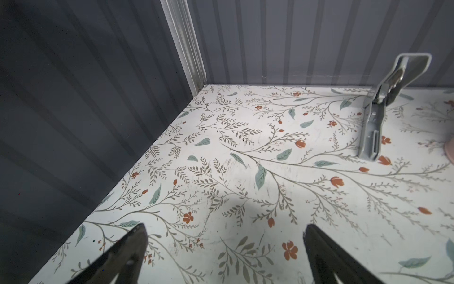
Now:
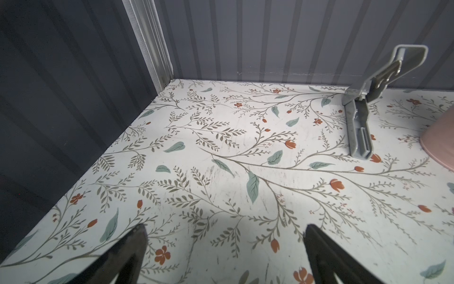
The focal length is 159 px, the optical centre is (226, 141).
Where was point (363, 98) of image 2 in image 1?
[381, 101]
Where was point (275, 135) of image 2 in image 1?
[288, 135]
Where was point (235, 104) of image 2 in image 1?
[255, 107]
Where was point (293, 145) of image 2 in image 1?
[302, 145]
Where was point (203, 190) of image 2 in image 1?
[221, 176]
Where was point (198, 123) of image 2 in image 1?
[223, 123]
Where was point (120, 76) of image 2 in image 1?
[165, 84]
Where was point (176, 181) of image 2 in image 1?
[202, 168]
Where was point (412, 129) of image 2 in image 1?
[439, 134]
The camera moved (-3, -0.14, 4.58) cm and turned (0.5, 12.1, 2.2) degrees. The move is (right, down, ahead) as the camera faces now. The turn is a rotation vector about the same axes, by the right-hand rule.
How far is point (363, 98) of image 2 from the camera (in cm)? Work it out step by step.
Same point in image 1: (381, 101)
Lens distortion: small
Corrected for the turn = (381, 101) rotated by (-0.5, -12.1, -2.2) degrees = (325, 104)
Disparity in x = 325 - 363 = -38 px
Pixels from centre = 325 - 226 = 99 px
Depth = (focal length · move right - pixels from centre · move ahead) / disparity = (159 · (-3) - 99 · 4.58) / (-38) = (-477 - 453.42) / (-38) = -930.42 / (-38) = 24.5 cm
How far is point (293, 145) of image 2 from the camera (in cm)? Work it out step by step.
Same point in image 1: (302, 145)
Lens distortion: small
Corrected for the turn = (302, 145) rotated by (-0.5, -12.1, -2.2) degrees = (264, 144)
Disparity in x = 264 - 293 = -29 px
Pixels from centre = 264 - 226 = 38 px
Depth = (focal length · move right - pixels from centre · move ahead) / disparity = (159 · (-3) - 38 · 4.58) / (-29) = (-477 - 174.04) / (-29) = -651.04 / (-29) = 22.4 cm
